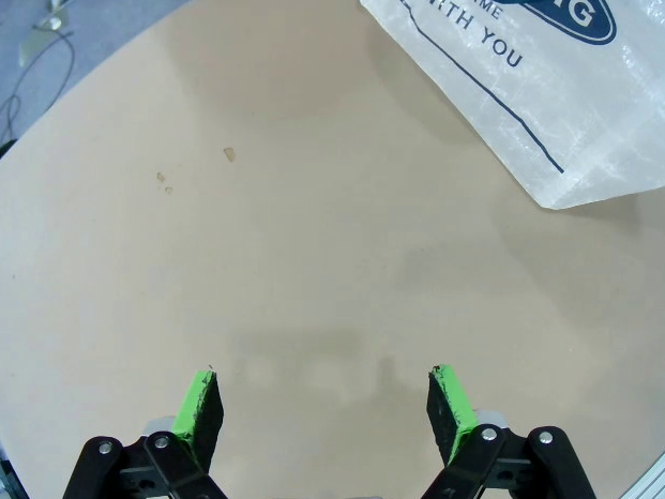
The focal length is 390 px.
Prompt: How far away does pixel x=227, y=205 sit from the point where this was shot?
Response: The depth is 273 mm.

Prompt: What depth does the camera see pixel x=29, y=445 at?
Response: 253 mm.

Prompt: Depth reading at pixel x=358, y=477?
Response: Maybe 229 mm.

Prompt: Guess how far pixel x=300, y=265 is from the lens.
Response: Close to 259 mm.

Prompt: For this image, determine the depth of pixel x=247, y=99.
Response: It's 287 mm away.

